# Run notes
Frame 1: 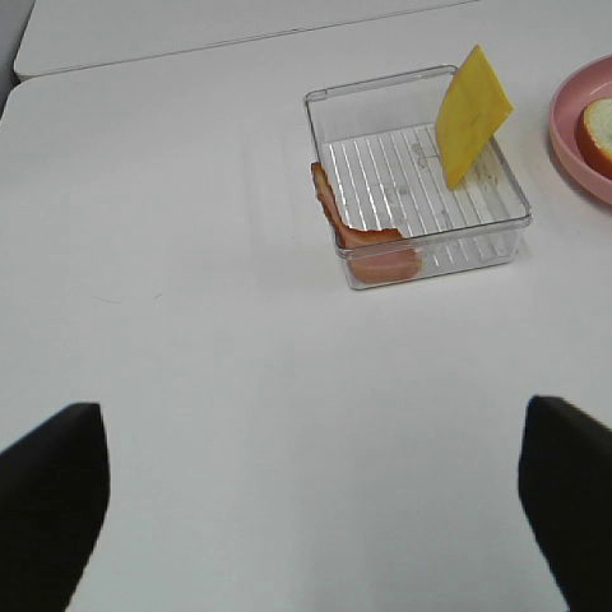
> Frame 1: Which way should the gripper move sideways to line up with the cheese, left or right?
Right
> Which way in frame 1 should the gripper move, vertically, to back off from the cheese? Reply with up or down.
Down
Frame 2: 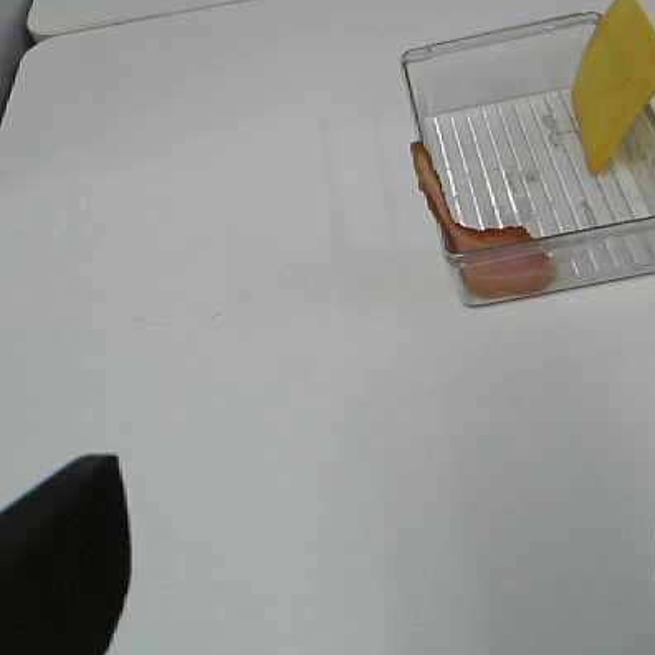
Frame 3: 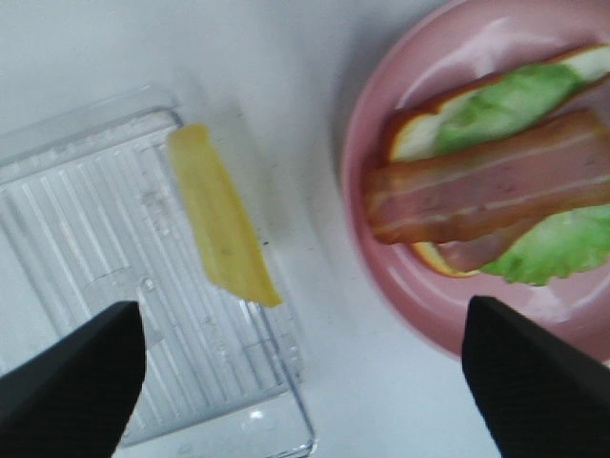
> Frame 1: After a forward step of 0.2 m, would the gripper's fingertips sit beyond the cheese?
Nope
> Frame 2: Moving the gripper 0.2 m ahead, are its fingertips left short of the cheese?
Yep
